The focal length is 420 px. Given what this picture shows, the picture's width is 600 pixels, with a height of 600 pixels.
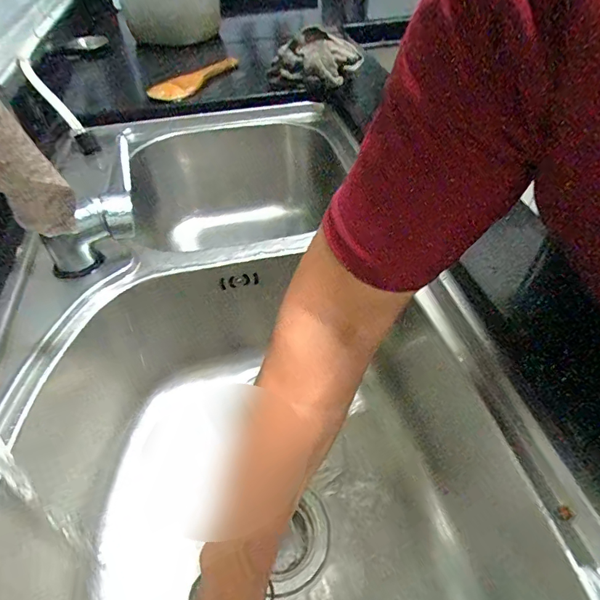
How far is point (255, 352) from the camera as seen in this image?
0.562m

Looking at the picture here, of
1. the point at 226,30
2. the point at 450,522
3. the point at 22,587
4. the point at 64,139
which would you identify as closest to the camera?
the point at 22,587

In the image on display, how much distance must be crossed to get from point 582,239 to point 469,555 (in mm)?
312

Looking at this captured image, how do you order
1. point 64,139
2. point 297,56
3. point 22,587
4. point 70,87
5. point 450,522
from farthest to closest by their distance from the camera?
point 70,87, point 297,56, point 64,139, point 450,522, point 22,587

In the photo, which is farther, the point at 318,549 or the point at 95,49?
the point at 95,49

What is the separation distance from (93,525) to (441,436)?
1.212 feet

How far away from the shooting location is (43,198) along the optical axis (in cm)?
27.6

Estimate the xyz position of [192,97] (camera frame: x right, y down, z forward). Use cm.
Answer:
(-17.5, -33.0, 69.2)

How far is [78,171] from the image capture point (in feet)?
1.788

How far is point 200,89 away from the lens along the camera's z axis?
0.698 metres

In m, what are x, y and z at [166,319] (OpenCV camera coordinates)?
(-0.154, 0.022, 0.489)

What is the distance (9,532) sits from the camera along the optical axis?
0.349 m

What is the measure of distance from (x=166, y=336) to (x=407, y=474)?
31.4 cm

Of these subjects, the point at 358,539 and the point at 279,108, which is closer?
the point at 358,539

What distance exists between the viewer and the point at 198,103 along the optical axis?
0.696 m

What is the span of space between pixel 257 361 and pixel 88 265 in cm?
23.4

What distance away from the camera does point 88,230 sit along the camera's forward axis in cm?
41.7

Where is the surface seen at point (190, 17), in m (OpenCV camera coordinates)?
(-0.206, -0.531, 0.797)

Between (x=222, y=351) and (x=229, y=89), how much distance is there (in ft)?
1.579

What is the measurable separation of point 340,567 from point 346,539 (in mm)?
25

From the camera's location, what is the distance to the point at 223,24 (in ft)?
3.019

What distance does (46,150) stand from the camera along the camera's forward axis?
548 mm

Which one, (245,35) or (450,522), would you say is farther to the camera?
(245,35)
